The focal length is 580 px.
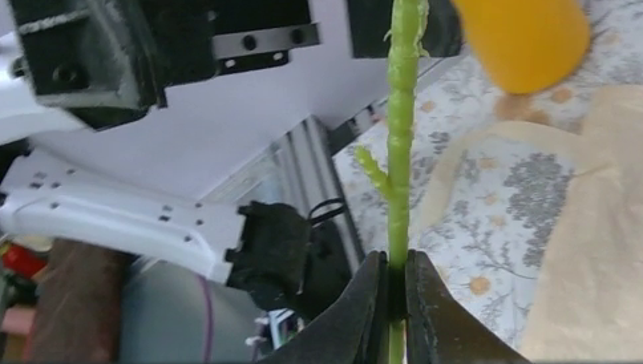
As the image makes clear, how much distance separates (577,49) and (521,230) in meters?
0.20

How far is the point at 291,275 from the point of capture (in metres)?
0.53

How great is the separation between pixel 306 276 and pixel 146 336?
13.97 inches

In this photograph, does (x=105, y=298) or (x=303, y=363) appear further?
(x=105, y=298)

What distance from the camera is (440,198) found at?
2.000ft

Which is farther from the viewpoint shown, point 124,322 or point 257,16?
point 124,322

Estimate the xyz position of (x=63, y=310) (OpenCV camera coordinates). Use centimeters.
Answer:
(-39.5, 19.9, 94.6)

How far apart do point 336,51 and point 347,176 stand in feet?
0.60

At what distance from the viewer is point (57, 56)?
7.63 inches

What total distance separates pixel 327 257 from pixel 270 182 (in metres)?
0.21

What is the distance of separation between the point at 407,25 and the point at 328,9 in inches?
26.41

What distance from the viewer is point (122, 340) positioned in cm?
86.1

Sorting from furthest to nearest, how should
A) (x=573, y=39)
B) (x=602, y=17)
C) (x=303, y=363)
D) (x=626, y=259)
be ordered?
(x=602, y=17)
(x=573, y=39)
(x=626, y=259)
(x=303, y=363)

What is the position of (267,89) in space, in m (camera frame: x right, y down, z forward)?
(-0.072, -0.128, 0.820)

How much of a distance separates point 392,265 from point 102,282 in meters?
0.87

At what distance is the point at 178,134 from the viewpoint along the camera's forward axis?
2.771 ft

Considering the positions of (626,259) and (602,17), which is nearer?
(626,259)

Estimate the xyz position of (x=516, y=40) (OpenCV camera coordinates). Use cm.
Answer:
(19.3, -14.0, 55.0)

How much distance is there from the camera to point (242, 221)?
1.777 feet

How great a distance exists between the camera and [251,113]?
33.08 inches

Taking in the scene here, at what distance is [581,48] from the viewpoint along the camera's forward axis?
1.866 feet

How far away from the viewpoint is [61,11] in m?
0.19

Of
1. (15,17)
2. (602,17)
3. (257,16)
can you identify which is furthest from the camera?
(602,17)
